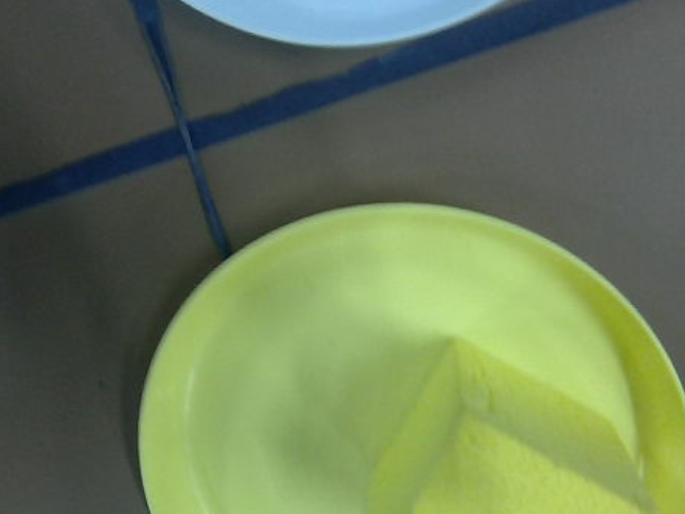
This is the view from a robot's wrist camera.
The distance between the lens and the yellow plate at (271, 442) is 26.6cm.
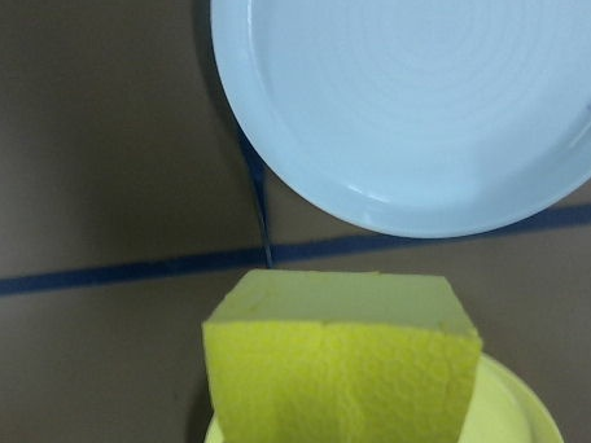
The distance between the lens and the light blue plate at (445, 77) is 27.1cm.
